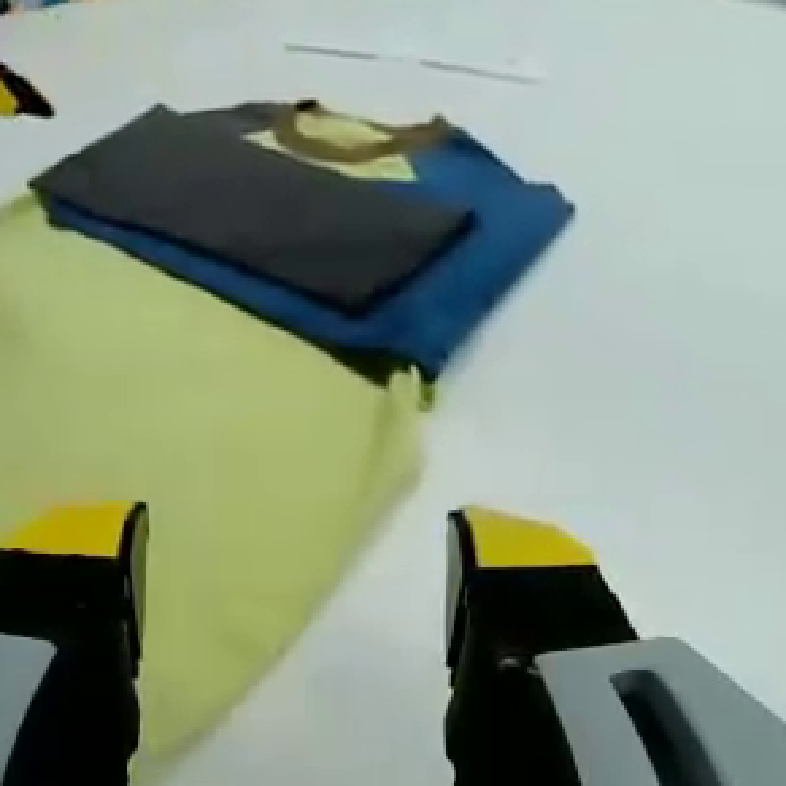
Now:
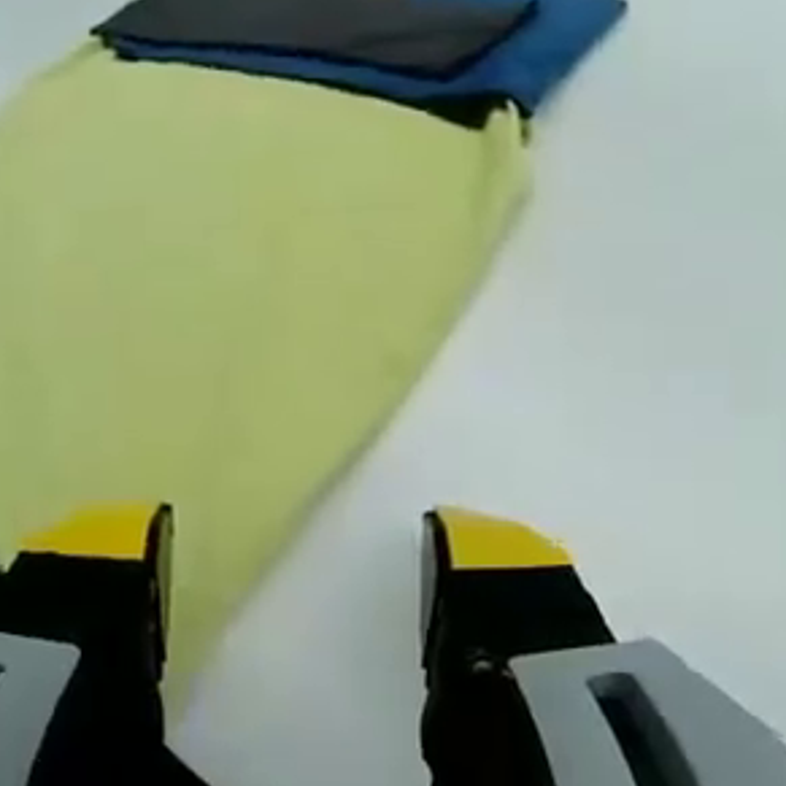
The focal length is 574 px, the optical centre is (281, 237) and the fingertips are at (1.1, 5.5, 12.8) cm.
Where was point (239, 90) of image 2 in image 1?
[155, 290]
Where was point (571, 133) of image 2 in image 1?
[483, 384]
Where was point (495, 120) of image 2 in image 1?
[397, 381]
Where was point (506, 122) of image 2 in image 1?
[407, 387]
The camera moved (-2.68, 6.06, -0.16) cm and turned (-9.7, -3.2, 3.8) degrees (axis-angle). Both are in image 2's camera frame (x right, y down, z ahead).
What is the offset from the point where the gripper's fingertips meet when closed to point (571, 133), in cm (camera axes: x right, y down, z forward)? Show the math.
In image 1: (483, 384)
Lens distortion: too large to triangulate
Estimated depth ≈ 20.4 cm
Right of the camera ≈ 11.5 cm
Down from the camera ≈ -4.1 cm
From the fingertips = (right, down, depth) - fingertips = (11.5, -4.1, 20.4) - (1.1, 5.5, 12.8) = (10.4, -9.6, 7.6) cm
Between the fingers? no
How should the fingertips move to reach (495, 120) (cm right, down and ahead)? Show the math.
In image 1: (397, 381)
Lens distortion: too large to triangulate
Estimated depth ≈ 21.2 cm
Right of the camera ≈ 8.5 cm
Down from the camera ≈ -4.6 cm
From the fingertips = (right, down, depth) - fingertips = (8.5, -4.6, 21.2) - (1.1, 5.5, 12.8) = (7.4, -10.1, 8.4) cm
Between the fingers? no
